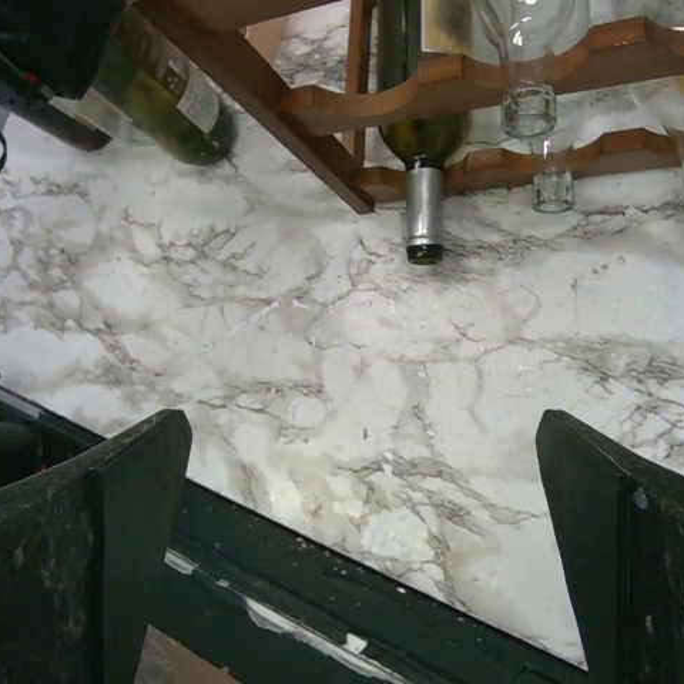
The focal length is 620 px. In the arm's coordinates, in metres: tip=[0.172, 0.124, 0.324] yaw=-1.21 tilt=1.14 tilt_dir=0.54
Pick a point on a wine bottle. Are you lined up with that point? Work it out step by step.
Wine bottle: pixel (426, 138)
Where the gripper would land if lowered vertically: (547, 469)
Offset right in the image ≈ -0.064 m
Offset up in the image ≈ 0.240 m
Image right, in the arm's axes = (cos(yaw), sin(yaw)) = (cos(-1.21), sin(-1.21)) = (0.353, -0.936)
Image up, in the arm's axes = (-sin(yaw), cos(yaw)) = (0.936, 0.353)
Move = offset right × image right + offset up × image up = -0.064 × (0.353, -0.936) + 0.240 × (0.936, 0.353) = (0.202, 0.145) m
New position = tip + move = (0.172, 0.124) + (0.202, 0.145) = (0.374, 0.269) m
Length of the move = √(0.202² + 0.145²) = 0.249 m
Lined up (within 0.02 m)? 0.249 ≥ 0.02, so no
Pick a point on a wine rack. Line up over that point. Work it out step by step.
Wine rack: pixel (629, 50)
Where the gripper would land if lowered vertically: (547, 469)
Offset right in the image ≈ 0.076 m
Offset up in the image ≈ 0.207 m
Image right, in the arm's axes = (cos(yaw), sin(yaw)) = (cos(-1.21), sin(-1.21)) = (0.353, -0.936)
Image up, in the arm's axes = (-sin(yaw), cos(yaw)) = (0.936, 0.353)
Move = offset right × image right + offset up × image up = 0.076 × (0.353, -0.936) + 0.207 × (0.936, 0.353) = (0.221, 0.002) m
New position = tip + move = (0.172, 0.124) + (0.221, 0.002) = (0.393, 0.126) m
Length of the move = √(0.221² + 0.002²) = 0.221 m
Lined up already (within 0.02 m)? 0.221 ≥ 0.02, so no
